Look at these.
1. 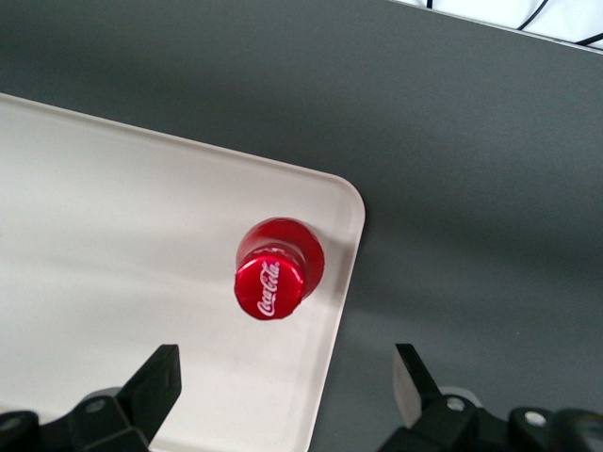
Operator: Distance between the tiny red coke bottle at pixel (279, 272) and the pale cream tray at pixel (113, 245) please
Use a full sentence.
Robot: distance from the tiny red coke bottle at pixel (279, 272) to the pale cream tray at pixel (113, 245) is roughly 9.4 in
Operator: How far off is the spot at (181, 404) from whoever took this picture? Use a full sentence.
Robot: From the lens, the spot at (181, 404) is about 12.6 in away.
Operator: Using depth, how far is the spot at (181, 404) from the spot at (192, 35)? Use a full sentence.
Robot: The actual distance between the spot at (181, 404) and the spot at (192, 35) is close to 12.8 in.
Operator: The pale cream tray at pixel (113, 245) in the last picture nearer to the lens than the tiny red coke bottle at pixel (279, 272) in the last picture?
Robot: no
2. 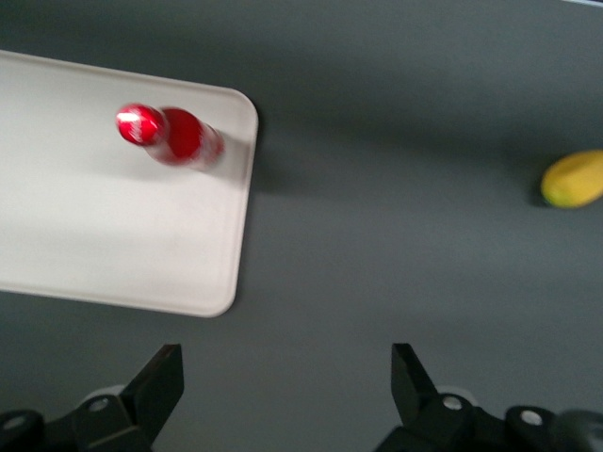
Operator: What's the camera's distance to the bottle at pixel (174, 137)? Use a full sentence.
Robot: As far as I can tell, the bottle at pixel (174, 137) is 11.3 in from the camera.
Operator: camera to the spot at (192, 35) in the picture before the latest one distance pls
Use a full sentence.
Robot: Along the camera's viewing axis, the spot at (192, 35) in the picture before the latest one is 12.4 in out.
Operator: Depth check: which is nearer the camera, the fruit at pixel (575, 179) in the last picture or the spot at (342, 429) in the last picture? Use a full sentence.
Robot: Comparing how far the fruit at pixel (575, 179) in the last picture and the spot at (342, 429) in the last picture are from the camera, the nearer is the fruit at pixel (575, 179) in the last picture.
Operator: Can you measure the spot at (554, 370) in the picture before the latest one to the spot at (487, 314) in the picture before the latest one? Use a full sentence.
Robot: The estimated distance from the spot at (487, 314) in the picture before the latest one to the spot at (554, 370) in the picture before the latest one is 3.3 in.
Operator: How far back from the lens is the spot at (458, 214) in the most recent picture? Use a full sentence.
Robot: The spot at (458, 214) in the most recent picture appears at a camera distance of 17.8 in.
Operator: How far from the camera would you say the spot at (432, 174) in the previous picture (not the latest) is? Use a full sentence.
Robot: Seen from the camera, the spot at (432, 174) in the previous picture (not the latest) lies at a depth of 12.8 in.
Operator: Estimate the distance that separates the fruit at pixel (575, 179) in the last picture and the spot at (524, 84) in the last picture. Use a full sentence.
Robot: The fruit at pixel (575, 179) in the last picture and the spot at (524, 84) in the last picture are 5.1 in apart.
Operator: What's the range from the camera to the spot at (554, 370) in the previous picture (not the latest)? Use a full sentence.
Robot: The estimated depth of the spot at (554, 370) in the previous picture (not the latest) from the camera is 13.2 in.
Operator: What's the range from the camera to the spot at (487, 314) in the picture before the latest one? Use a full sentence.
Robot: The range from the camera to the spot at (487, 314) in the picture before the latest one is 13.0 in.
